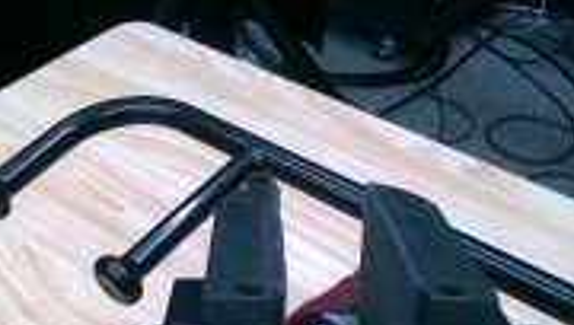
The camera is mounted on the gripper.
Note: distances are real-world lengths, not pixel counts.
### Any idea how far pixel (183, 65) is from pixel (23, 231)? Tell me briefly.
Somewhere around 7.9 inches.

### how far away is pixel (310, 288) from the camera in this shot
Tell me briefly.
15.1 inches, roughly.

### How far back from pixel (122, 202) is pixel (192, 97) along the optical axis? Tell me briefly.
by 3.5 inches

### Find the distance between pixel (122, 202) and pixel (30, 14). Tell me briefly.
I get 30.8 inches.

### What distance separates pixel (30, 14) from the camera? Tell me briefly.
Around 43.8 inches.

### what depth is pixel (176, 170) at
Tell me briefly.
18.3 inches, roughly.

